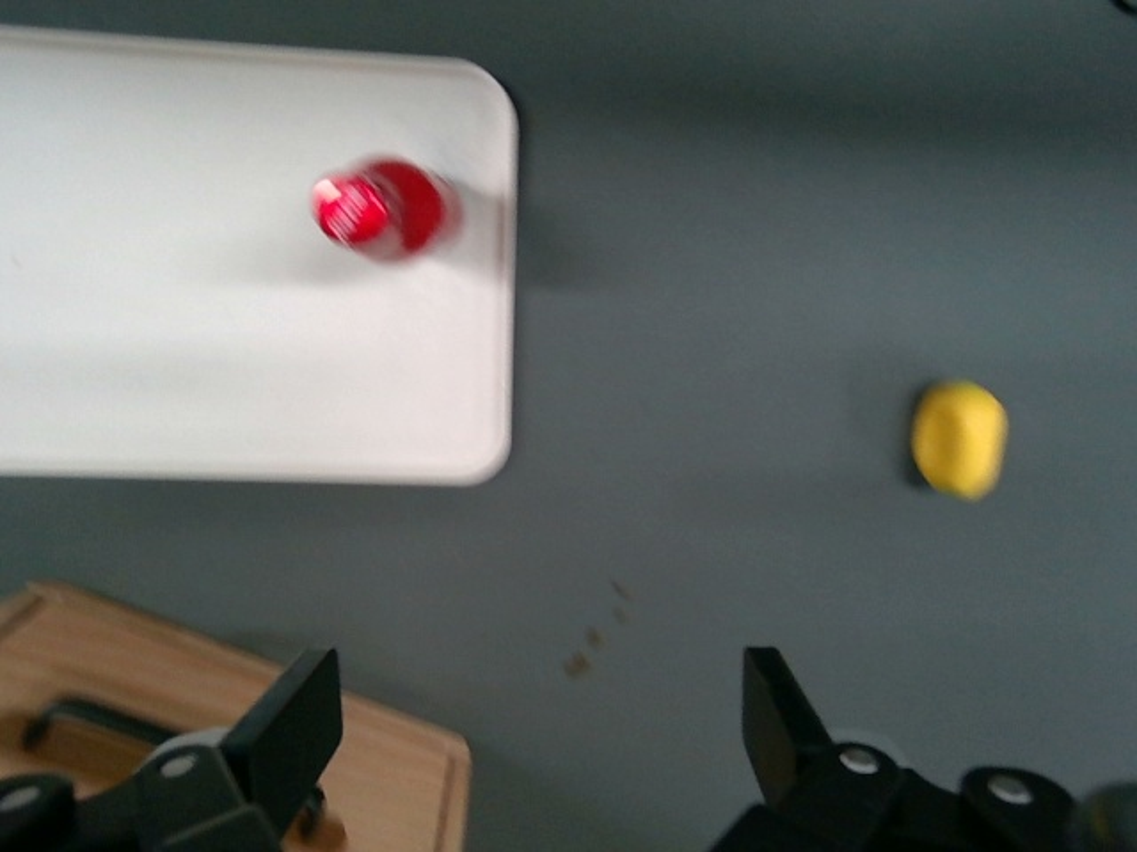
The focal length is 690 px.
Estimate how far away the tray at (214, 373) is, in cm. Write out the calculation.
Physical size ~ 27.5 cm
Edges: (251, 479), (260, 48)
Size in pixels = sqrt((260 - 251)**2 + (479 - 48)**2) = 431 px
Depth = focal length * physical size / size in pixels = 690 * 27.5 / 431 = 44.0 cm
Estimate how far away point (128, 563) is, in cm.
48.9
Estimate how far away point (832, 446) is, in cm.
50.8
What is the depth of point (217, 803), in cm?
8.5
